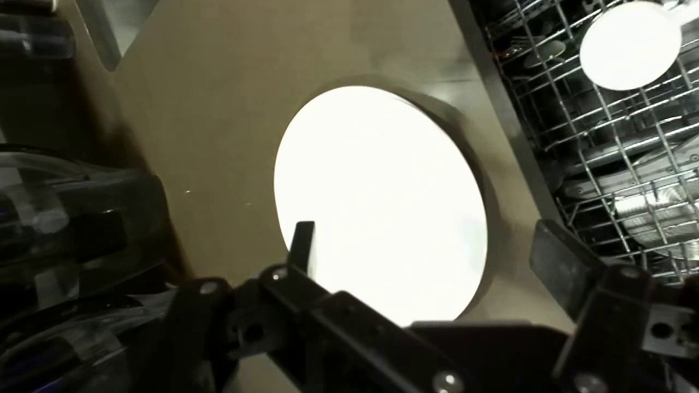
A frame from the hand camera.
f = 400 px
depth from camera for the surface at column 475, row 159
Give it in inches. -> 11.0
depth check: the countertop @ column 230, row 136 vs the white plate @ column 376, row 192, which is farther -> countertop
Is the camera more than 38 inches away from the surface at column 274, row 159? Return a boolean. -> false
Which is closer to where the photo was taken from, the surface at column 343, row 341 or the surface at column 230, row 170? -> surface at column 343, row 341
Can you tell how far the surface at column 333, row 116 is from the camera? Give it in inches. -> 12.8
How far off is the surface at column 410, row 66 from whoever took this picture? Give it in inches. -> 11.6
